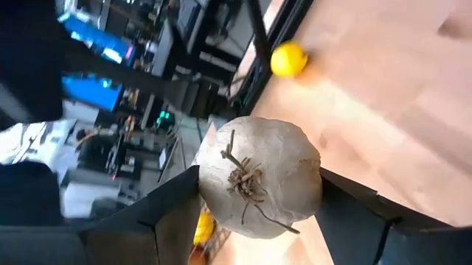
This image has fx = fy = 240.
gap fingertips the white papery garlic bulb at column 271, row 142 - 34mm.
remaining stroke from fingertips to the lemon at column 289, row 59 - 318mm.
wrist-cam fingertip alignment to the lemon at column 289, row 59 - Right: 74mm; up: 39mm.
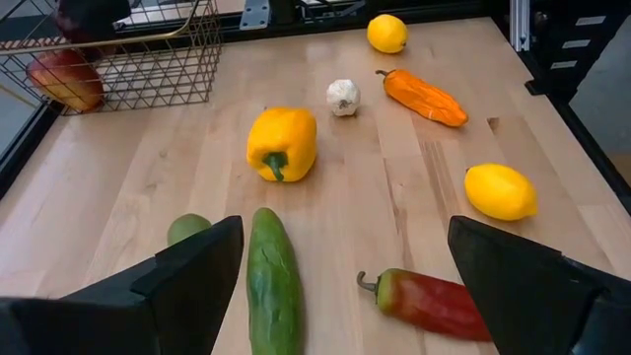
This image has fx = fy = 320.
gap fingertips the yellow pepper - 237mm.
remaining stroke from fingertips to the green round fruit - 179mm.
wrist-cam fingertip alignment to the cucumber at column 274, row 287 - Left: 47mm; down: 118mm.
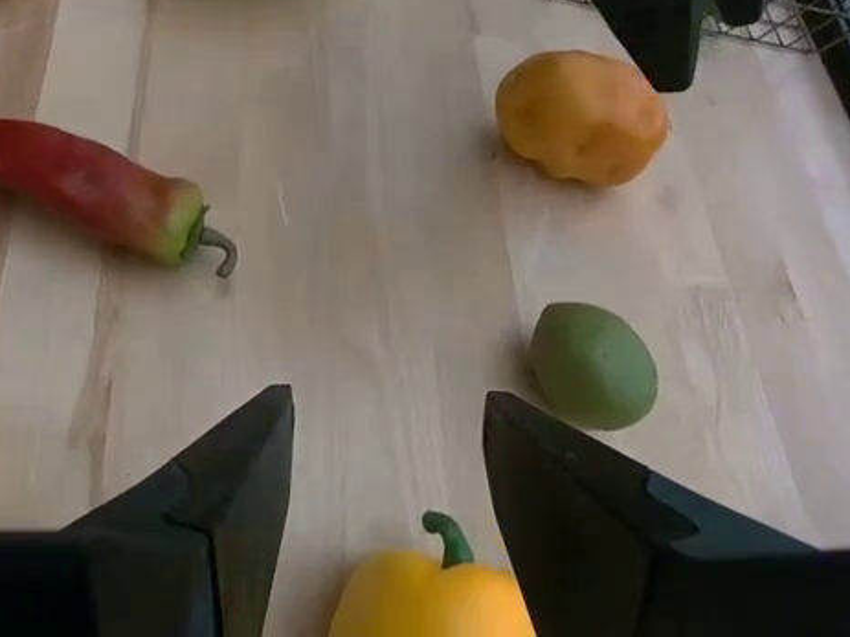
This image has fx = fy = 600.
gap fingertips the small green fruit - 169mm.
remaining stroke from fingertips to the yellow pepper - 38mm.
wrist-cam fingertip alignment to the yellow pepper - Right: 11mm; down: 84mm.
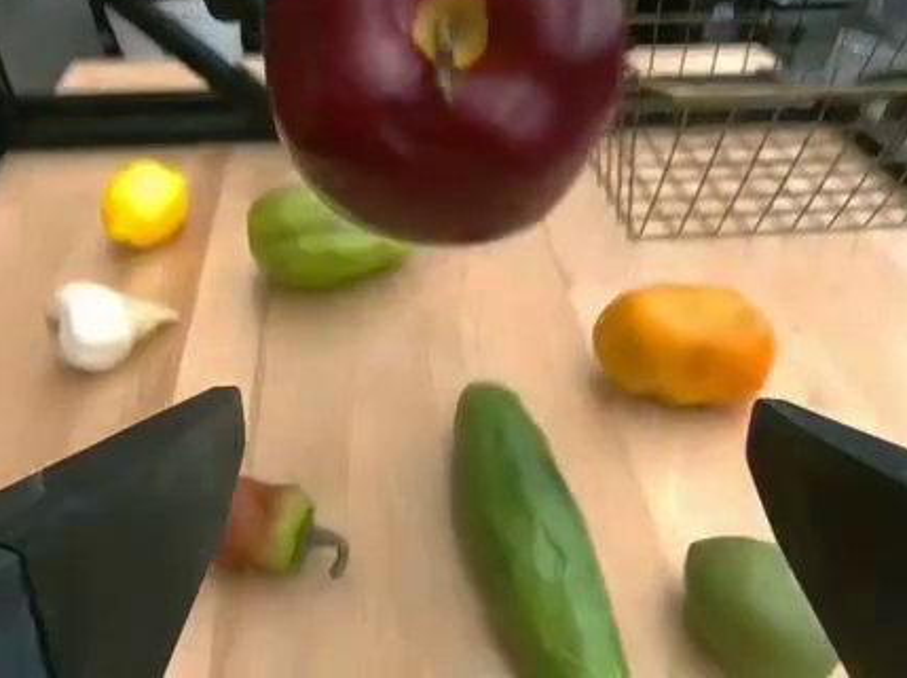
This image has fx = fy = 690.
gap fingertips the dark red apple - 64mm.
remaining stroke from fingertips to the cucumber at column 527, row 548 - 120mm.
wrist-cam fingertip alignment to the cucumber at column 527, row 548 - Right: 22mm; down: 127mm.
